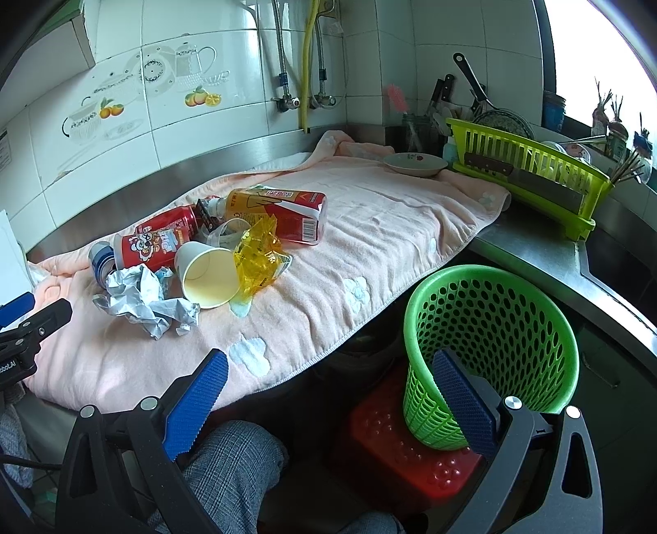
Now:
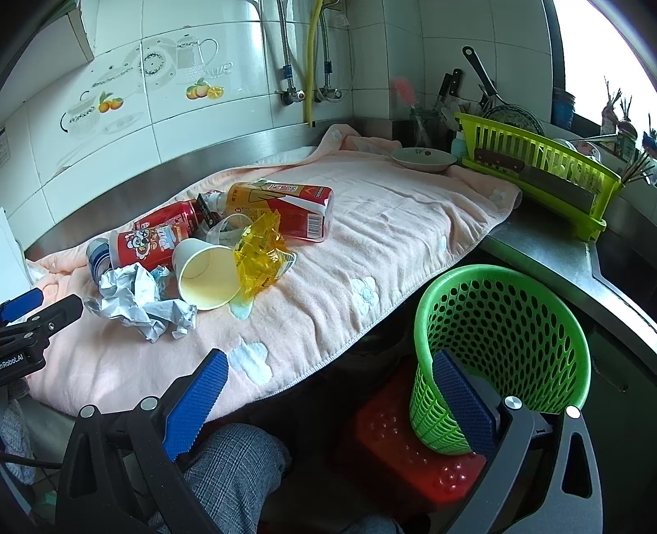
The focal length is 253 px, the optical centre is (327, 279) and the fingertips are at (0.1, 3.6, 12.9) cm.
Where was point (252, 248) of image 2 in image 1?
[251, 250]
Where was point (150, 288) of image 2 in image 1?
[155, 288]
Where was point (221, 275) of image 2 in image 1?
[222, 276]
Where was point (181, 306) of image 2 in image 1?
[185, 304]
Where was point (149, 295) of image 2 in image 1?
[154, 295]
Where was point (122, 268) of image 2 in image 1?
[128, 269]
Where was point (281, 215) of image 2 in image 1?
[278, 220]
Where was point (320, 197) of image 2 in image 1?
[314, 203]
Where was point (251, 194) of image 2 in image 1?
[249, 200]
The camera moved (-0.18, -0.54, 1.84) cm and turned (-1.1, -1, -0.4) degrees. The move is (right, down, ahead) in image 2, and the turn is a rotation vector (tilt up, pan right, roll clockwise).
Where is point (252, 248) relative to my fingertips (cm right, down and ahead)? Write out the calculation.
Match in image 1: (251, 250)
Lens distortion: small
With the camera's turn undone = (251, 250) rotated by (1.1, 1, 0.4) degrees = (256, 245)
Disparity in x = 256 - 252 = 4 px, too small to triangulate
Estimated depth: about 24.4 cm
Right of the camera: about -7.5 cm
Down from the camera: about -3.1 cm
From the fingertips = (right, down, depth) - fingertips = (-7.5, -3.1, 24.4) - (0.1, 3.6, 12.9) = (-7.6, -6.7, 11.5) cm
Would closing now pinch that exact spot? no
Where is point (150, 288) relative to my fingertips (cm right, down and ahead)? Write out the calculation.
Match in image 1: (155, 288)
Lens distortion: too large to triangulate
Estimated depth: about 21.0 cm
Right of the camera: about -17.8 cm
Down from the camera: about 0.9 cm
From the fingertips = (right, down, depth) - fingertips = (-17.8, 0.9, 21.0) - (0.1, 3.6, 12.9) = (-17.9, -2.7, 8.1) cm
Would closing now pinch that exact spot? no
